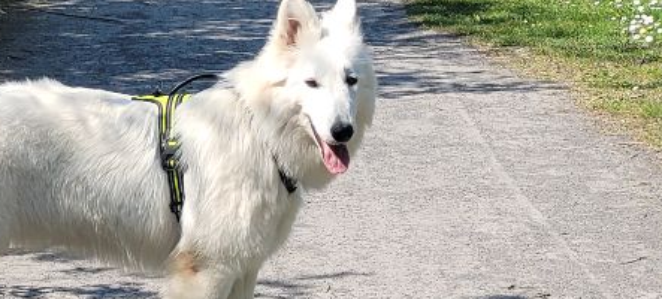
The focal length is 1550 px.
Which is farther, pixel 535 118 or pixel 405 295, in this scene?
pixel 535 118

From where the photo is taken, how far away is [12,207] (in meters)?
5.42

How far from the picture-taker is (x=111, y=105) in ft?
18.9

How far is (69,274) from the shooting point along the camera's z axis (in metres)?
7.38

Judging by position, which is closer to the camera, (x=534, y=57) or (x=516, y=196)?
(x=516, y=196)

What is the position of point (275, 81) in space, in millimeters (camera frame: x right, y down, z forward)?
(-200, -245, 5612)

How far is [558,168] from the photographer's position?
30.0 ft

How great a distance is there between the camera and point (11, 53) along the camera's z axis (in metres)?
11.8

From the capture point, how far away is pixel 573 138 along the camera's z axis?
9760mm

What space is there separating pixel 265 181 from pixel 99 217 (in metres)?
0.62

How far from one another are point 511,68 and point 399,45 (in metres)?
1.15

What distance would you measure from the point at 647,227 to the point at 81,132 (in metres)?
3.56

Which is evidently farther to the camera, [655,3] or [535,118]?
[655,3]

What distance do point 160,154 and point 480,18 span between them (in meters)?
7.98

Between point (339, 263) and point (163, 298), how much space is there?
201 cm

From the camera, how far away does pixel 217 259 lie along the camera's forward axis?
18.3 feet

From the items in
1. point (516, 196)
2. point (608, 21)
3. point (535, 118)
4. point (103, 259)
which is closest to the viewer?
point (103, 259)

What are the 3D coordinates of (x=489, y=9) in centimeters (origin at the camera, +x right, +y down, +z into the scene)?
(138, -122, 1368)

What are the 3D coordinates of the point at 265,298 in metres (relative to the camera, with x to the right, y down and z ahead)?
(-0.30, 0.69, 7.13)

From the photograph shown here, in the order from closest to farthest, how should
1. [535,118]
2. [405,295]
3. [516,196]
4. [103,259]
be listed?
[103,259] < [405,295] < [516,196] < [535,118]

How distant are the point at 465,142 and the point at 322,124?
171 inches

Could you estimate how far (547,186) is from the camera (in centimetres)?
880

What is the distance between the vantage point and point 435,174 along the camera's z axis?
357 inches
